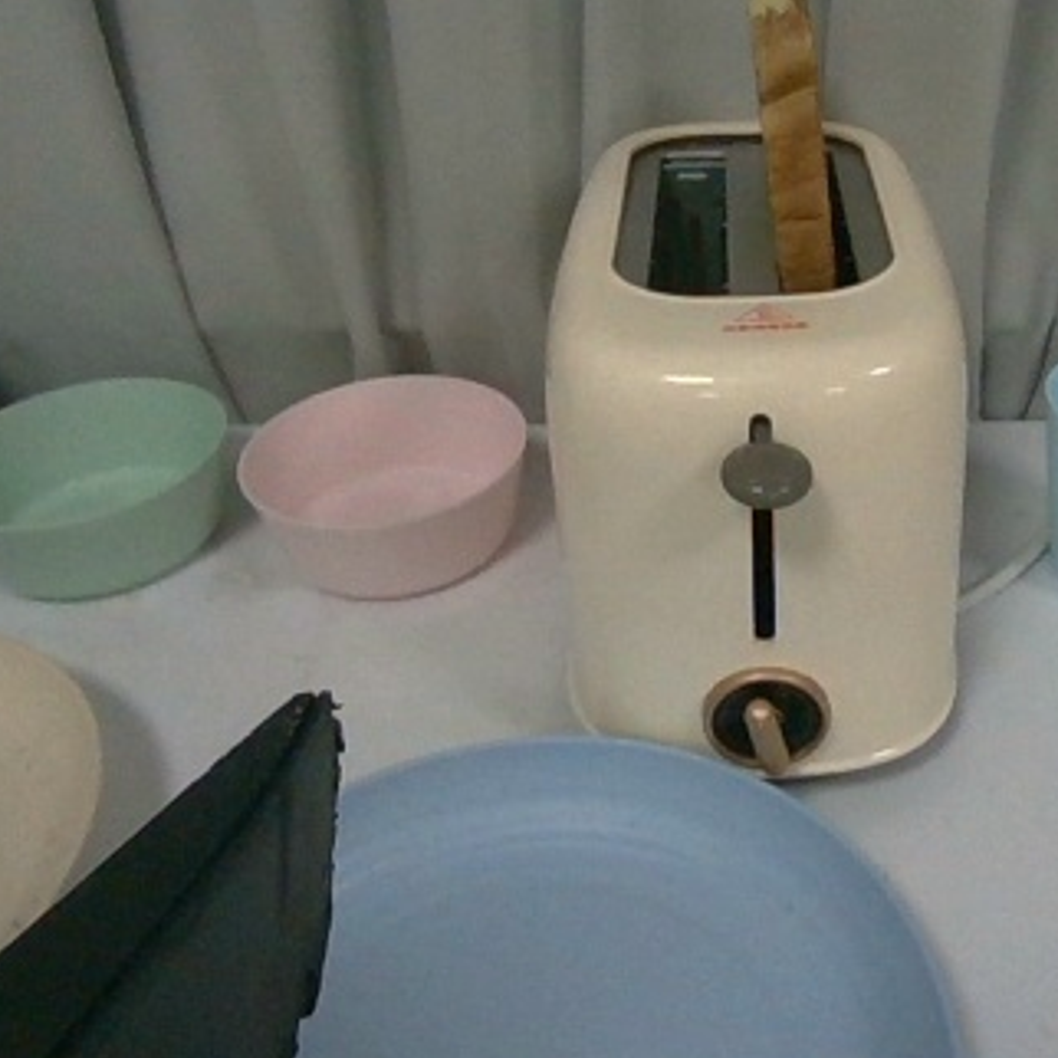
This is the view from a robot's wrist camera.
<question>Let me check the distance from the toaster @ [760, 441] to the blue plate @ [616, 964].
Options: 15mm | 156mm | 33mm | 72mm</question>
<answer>156mm</answer>
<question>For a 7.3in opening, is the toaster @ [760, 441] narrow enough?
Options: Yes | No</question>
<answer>Yes</answer>
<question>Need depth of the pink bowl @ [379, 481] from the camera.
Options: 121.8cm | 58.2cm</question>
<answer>58.2cm</answer>
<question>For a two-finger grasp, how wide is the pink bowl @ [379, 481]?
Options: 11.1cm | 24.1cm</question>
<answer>11.1cm</answer>
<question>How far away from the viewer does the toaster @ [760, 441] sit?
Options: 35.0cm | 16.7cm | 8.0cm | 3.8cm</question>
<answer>35.0cm</answer>
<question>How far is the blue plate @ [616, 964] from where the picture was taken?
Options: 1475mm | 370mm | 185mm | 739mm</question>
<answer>370mm</answer>
